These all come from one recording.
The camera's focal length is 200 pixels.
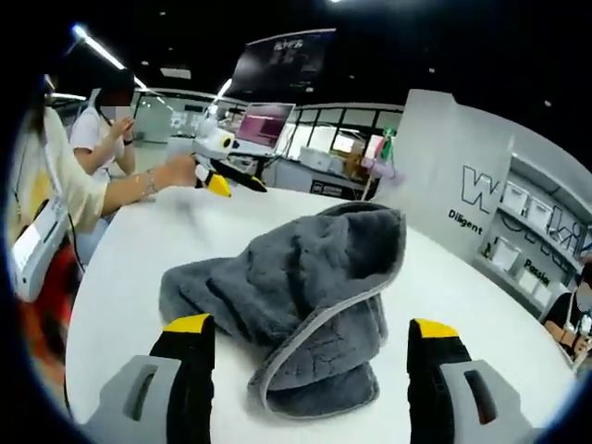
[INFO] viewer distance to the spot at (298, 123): 5.67 metres
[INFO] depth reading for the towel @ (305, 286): 0.16 metres
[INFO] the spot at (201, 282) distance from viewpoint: 0.18 metres
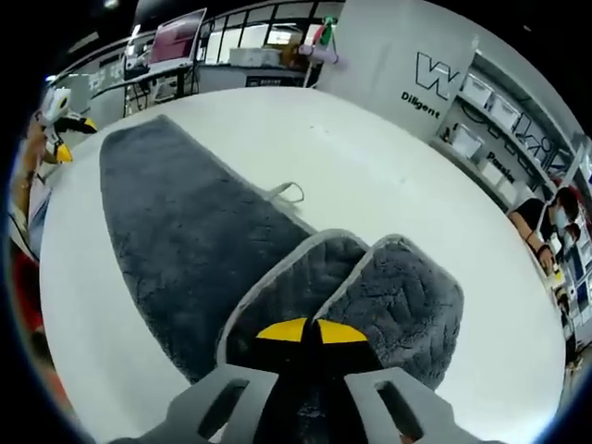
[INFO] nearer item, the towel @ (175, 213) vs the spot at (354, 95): the towel @ (175, 213)
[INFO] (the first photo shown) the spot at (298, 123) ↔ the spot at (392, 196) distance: 4.56 metres
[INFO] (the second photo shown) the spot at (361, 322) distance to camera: 0.12 metres
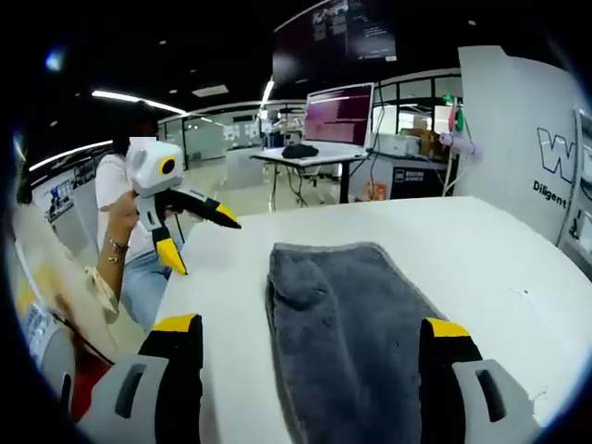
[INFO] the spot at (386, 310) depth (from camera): 0.19 metres
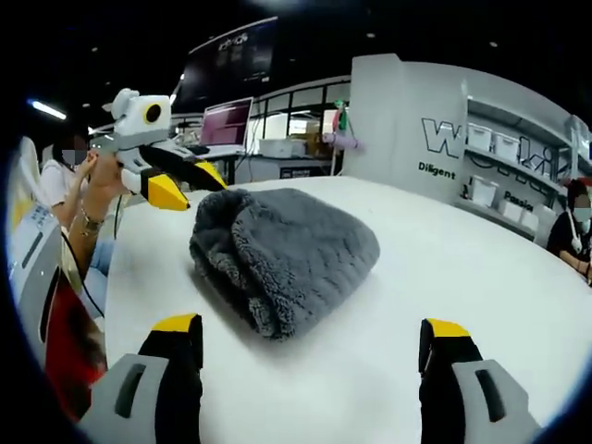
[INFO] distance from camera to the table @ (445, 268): 0.26 metres
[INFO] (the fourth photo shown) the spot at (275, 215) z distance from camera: 0.19 metres
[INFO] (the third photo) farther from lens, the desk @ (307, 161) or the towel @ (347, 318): the desk
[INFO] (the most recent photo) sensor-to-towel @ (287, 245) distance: 0.16 metres
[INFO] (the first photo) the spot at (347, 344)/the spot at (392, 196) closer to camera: the spot at (347, 344)
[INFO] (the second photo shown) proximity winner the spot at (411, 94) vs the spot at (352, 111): the spot at (352, 111)
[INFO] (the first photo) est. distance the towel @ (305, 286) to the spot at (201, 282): 0.11 metres
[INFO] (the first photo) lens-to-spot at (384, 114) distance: 3.34 metres
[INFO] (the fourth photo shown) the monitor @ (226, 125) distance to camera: 0.76 metres
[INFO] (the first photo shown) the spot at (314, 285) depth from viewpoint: 0.16 metres
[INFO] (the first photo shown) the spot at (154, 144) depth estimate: 4.13 metres
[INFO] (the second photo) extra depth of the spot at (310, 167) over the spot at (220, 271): 0.14 metres
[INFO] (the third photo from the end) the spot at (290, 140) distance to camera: 0.33 metres
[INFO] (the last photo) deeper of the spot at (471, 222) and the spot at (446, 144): the spot at (446, 144)
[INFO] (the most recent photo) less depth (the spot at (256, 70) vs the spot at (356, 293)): the spot at (356, 293)
